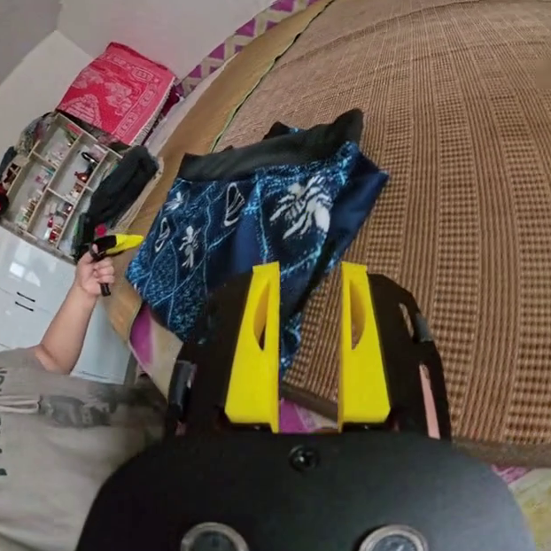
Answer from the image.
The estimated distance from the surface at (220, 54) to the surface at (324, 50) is 228 cm.
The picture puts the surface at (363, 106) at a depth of 39 cm.
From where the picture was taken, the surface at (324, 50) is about 63 cm away.
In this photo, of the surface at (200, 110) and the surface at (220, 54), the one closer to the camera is the surface at (200, 110).
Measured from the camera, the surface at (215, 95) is 129 cm away.
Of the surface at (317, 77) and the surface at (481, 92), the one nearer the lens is the surface at (481, 92).
